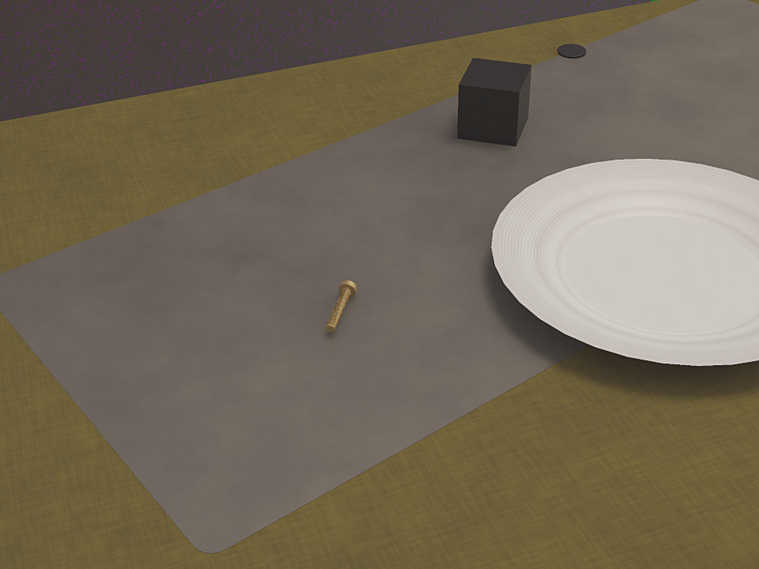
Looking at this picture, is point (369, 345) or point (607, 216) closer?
point (369, 345)

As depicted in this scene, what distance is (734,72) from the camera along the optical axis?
0.829 metres

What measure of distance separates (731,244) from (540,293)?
12.6 cm

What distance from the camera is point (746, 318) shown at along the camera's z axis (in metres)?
0.603

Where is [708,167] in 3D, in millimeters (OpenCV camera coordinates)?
(193, -69, 694)

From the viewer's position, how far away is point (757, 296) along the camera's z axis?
24.29 inches

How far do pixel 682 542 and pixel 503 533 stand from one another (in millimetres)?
75

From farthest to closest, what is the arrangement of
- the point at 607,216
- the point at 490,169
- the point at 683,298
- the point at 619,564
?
the point at 490,169 → the point at 607,216 → the point at 683,298 → the point at 619,564

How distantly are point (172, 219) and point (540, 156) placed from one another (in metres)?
0.232

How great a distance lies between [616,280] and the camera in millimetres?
630

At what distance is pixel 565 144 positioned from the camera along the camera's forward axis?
753 mm

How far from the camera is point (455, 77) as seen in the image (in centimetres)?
83.0

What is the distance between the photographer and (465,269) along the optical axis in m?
0.647

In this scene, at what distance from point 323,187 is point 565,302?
184 millimetres

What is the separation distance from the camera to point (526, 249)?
2.099 ft

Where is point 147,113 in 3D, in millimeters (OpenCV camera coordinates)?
(-157, -116, 796)

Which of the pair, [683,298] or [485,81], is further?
[485,81]
